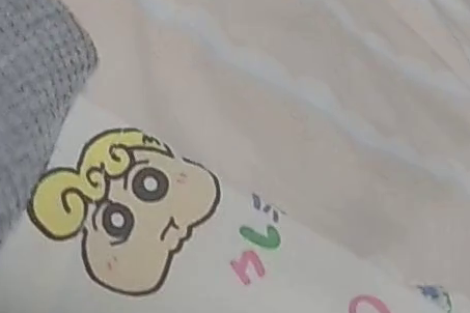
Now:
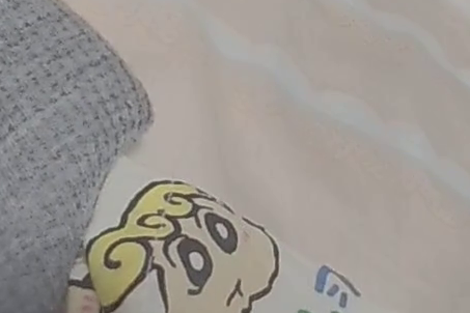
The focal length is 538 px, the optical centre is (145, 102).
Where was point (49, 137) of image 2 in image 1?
[13, 76]
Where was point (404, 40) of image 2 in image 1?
[314, 6]
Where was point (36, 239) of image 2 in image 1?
[5, 155]
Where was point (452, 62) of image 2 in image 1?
[358, 26]
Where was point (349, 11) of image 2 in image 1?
out of view
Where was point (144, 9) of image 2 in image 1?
out of view
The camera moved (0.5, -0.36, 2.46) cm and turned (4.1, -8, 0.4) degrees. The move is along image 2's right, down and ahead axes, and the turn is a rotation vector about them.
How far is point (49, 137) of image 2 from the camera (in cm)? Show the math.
In image 1: (13, 76)
Lens distortion: small
Corrected for the turn = (13, 76) rotated by (-4.1, 8, -0.4) degrees = (91, 115)
Disparity in x = 91 - 49 = 42 px
Pixels from centre = 91 - 145 = -54 px
Depth = (focal length * move right - pixels from centre * move ahead) / disparity = (538 * 0.5 - (-54) * 2.46) / 42 = (269 - (-132.84)) / 42 = 401.84 / 42 = 9.6 cm
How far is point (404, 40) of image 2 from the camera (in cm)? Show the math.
In image 1: (314, 6)
Lens distortion: too large to triangulate
Depth by eye ≈ 23.1 cm
